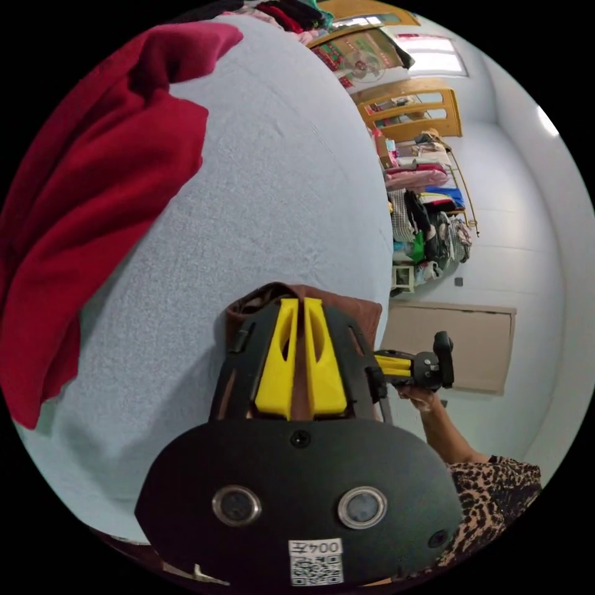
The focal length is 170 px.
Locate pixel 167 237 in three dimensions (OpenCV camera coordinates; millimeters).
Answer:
(-136, -69, 141)

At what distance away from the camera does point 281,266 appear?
269 mm

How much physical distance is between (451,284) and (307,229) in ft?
10.57

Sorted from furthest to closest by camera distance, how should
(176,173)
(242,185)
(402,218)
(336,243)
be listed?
1. (402,218)
2. (336,243)
3. (242,185)
4. (176,173)

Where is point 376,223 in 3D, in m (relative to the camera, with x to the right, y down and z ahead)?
(0.322, -0.338, 0.650)

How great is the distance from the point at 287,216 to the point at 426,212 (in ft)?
7.62

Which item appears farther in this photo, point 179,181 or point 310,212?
point 310,212

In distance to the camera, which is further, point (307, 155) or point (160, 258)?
point (307, 155)

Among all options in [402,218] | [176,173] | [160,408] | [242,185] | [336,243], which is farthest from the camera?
[402,218]

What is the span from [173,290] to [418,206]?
240.6 centimetres

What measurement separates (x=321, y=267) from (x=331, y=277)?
1.85 inches

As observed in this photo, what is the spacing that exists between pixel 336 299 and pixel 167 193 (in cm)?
30.1

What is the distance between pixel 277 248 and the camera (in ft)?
0.85

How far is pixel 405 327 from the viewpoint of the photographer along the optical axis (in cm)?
276.9

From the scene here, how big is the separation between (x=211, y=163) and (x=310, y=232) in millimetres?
213

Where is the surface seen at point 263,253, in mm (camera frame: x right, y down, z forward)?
(-53, -72, 240)

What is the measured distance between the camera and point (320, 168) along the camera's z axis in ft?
1.10

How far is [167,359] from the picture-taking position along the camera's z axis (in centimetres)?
14.8

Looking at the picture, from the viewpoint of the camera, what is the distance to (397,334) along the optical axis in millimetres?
2831

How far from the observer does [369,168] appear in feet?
2.01

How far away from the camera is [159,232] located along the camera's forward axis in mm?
134

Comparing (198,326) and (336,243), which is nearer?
(198,326)

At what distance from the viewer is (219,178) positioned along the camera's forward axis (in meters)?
0.17
